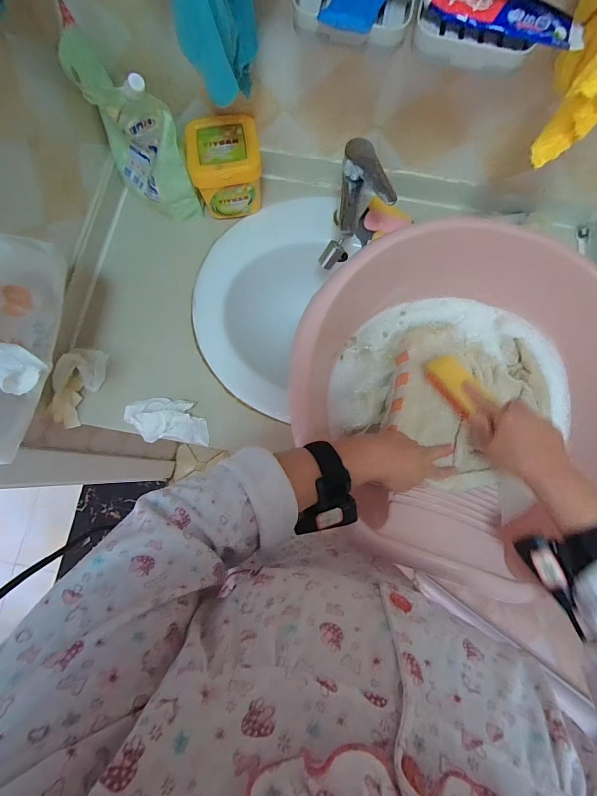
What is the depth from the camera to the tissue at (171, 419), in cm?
59.7
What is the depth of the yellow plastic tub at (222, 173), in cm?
64.3
